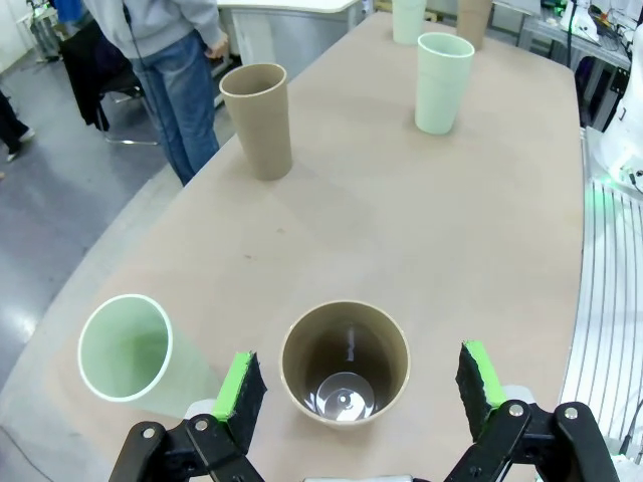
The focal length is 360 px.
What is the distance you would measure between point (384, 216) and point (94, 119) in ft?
7.55

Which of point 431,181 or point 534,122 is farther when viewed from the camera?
point 534,122

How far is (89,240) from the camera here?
1.66 m

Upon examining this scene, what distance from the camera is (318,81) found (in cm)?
70.1

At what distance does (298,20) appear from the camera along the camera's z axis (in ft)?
6.79

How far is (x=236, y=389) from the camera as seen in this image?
0.11 m

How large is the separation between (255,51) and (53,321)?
196.8cm

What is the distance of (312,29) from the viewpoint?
223.7 cm

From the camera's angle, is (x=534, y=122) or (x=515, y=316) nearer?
(x=515, y=316)

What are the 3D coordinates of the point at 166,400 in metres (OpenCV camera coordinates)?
(-0.121, 0.117, 0.248)

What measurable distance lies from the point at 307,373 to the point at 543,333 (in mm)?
295

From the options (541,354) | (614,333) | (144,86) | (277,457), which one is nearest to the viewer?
(277,457)

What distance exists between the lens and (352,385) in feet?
1.19

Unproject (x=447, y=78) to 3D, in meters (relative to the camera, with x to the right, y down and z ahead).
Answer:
(0.186, -0.255, 0.482)

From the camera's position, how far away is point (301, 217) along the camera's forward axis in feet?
1.64

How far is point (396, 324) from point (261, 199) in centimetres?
34.0

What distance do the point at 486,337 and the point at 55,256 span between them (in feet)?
6.74

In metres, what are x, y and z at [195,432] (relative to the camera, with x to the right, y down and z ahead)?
(-0.036, 0.052, 0.091)

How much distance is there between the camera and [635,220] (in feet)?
2.08

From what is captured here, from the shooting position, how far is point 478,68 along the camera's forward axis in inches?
28.48

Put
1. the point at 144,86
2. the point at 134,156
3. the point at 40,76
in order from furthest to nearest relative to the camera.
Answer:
the point at 40,76
the point at 134,156
the point at 144,86

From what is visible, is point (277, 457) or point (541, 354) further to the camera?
point (541, 354)

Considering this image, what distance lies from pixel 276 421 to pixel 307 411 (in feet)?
0.56
